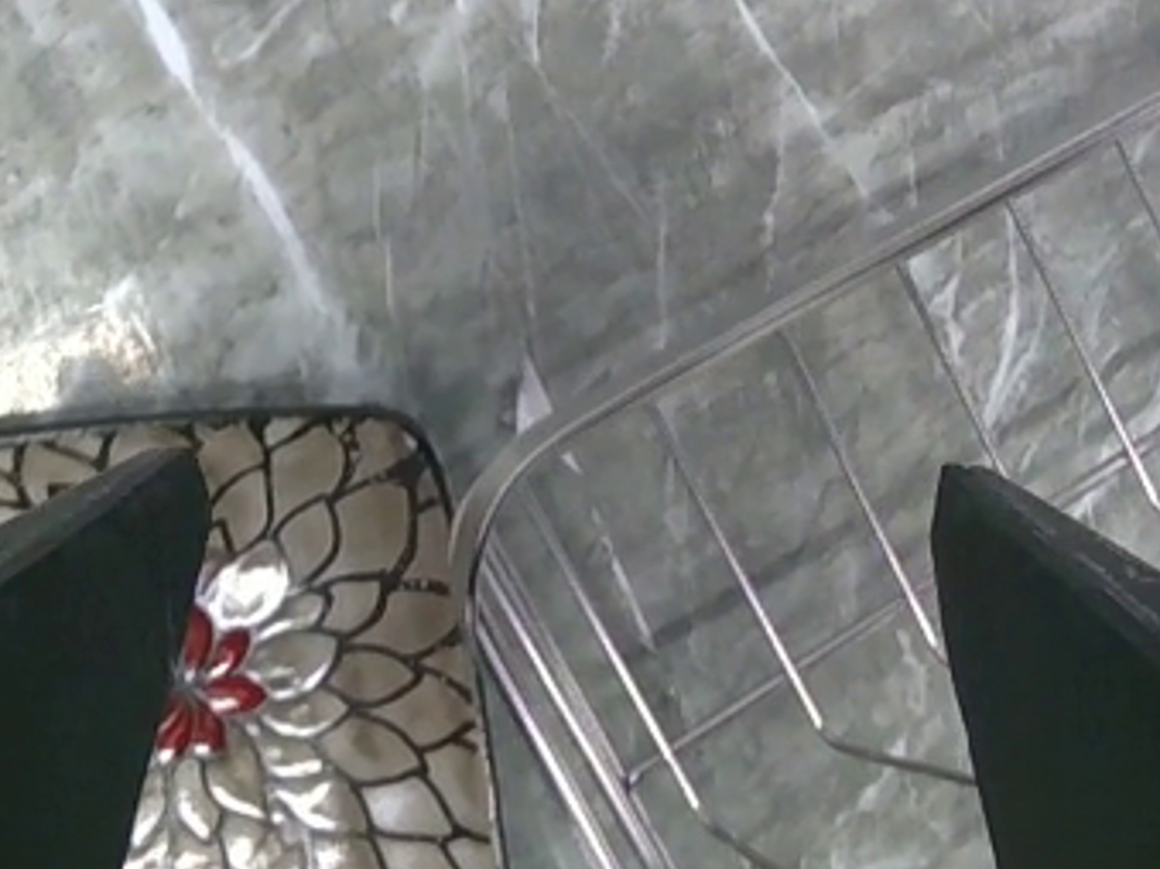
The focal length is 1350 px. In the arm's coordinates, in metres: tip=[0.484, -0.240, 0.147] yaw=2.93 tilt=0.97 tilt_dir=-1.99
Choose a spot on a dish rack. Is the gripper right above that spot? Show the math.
Dish rack: at (696, 545)
Spot straight below the gripper: (432, 454)
Gap right in the image ≈ 0.062 m
Gap up in the image ≈ -0.021 m
Image right, in the arm's axes = (cos(yaw), sin(yaw)) = (cos(2.93), sin(2.93)) = (-0.978, 0.210)
Image up, in the arm's axes = (-sin(yaw), cos(yaw)) = (-0.210, -0.978)
Move = gap right · image right + gap up · image up = 0.062 · (-0.978, 0.210) + (-0.021) · (-0.210, -0.978) = (-0.056, 0.034) m
Goal = tip + move = (0.484, -0.240) + (-0.056, 0.034) = (0.428, -0.206) m
Distance to move = √((-0.056)² + 0.034²) = 0.066 m
Lined up (within 0.02 m)? 0.066 ≥ 0.02, so no
